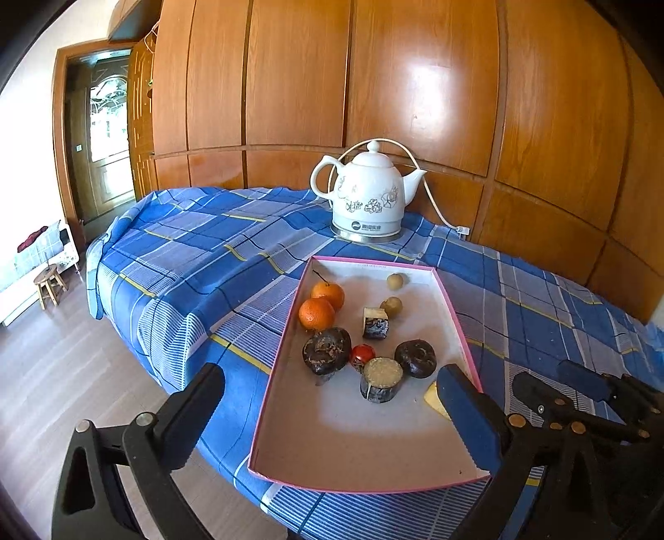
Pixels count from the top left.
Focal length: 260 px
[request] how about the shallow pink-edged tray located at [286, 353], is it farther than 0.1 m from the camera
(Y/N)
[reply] Y
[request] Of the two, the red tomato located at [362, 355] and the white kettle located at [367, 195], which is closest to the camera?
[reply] Pretty sure it's the red tomato.
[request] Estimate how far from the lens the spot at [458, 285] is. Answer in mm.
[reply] Its depth is about 382 mm.
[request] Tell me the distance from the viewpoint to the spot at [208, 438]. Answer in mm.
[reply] Approximately 199 mm.
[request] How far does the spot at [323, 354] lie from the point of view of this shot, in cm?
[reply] Looks like 22.6 cm.
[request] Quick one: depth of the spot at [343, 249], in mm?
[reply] The depth is 457 mm.
